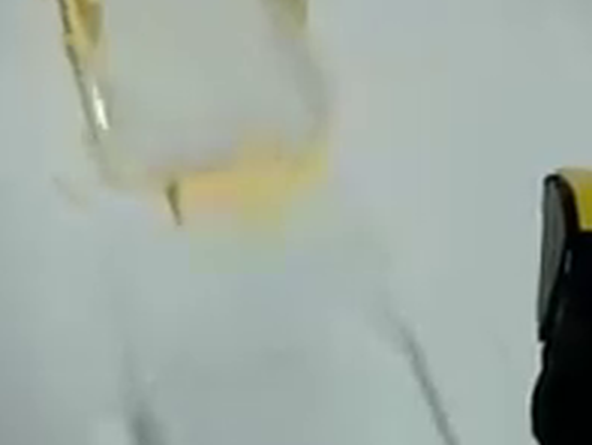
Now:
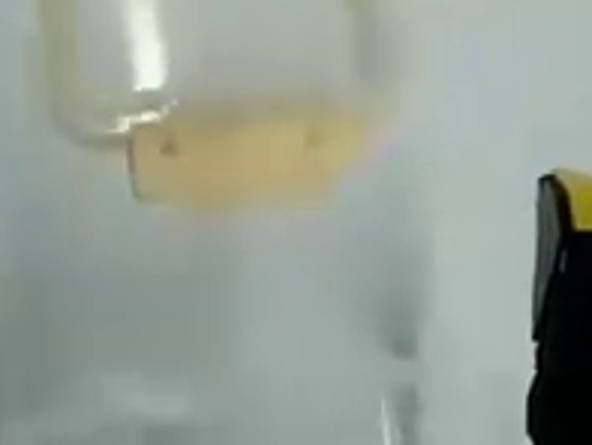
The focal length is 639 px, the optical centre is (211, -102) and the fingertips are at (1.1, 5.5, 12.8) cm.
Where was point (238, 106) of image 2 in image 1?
[224, 155]
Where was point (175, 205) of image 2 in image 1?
[190, 228]
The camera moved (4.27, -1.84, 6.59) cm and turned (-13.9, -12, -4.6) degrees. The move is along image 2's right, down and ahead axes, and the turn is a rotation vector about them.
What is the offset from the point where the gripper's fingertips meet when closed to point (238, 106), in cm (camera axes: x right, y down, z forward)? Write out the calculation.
Match in image 1: (224, 155)
Lens distortion: too large to triangulate
Depth by eye: about 18.3 cm
Right of the camera: about 0.8 cm
Down from the camera: about 6.2 cm
From the fingertips = (right, down, depth) - fingertips = (0.8, 6.2, 18.3) - (1.1, 5.5, 12.8) = (-0.3, 0.7, 5.5) cm
Between the fingers? no
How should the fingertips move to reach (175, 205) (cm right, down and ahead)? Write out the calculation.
Match in image 1: (190, 228)
Lens distortion: too large to triangulate
Depth by eye: about 16.6 cm
Right of the camera: about -1.0 cm
Down from the camera: about 8.7 cm
From the fingertips = (right, down, depth) - fingertips = (-1.0, 8.7, 16.6) - (1.1, 5.5, 12.8) = (-2.1, 3.2, 3.8) cm
Between the fingers? no
